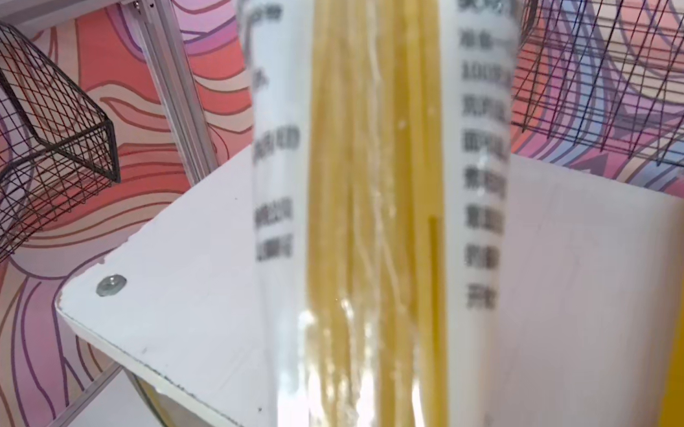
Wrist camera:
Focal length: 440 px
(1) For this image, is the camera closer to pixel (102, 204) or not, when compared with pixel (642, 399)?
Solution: no
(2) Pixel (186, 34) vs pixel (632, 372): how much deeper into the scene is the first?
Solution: Pixel (186, 34) sits 431 mm further back.
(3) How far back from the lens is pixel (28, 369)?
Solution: That's 539 mm.
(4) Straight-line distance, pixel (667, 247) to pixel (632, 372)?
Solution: I'd say 74 mm.
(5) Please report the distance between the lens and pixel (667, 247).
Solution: The camera is 189 mm from pixel (667, 247).
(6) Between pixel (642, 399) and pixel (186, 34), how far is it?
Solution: Best guess: 590 mm.
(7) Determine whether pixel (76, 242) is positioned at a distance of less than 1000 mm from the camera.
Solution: yes
